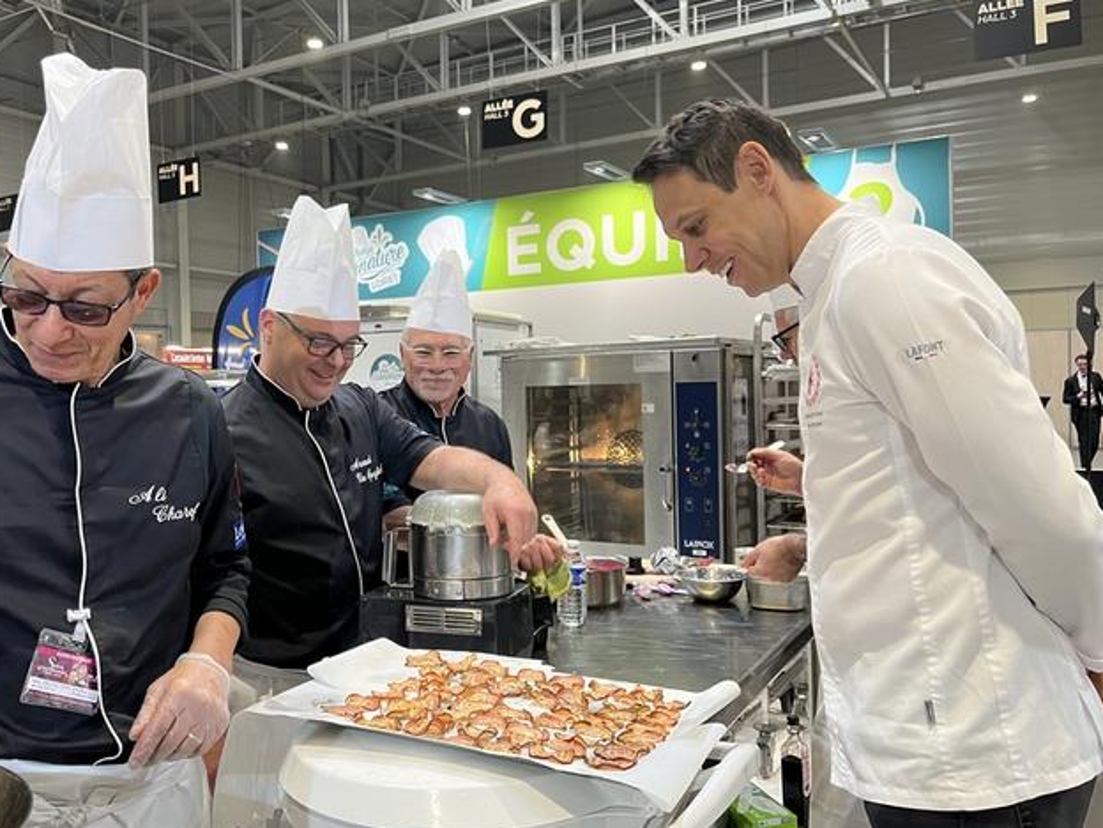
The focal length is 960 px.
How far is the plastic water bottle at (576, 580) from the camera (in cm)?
220.9
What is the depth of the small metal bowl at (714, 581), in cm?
244.7
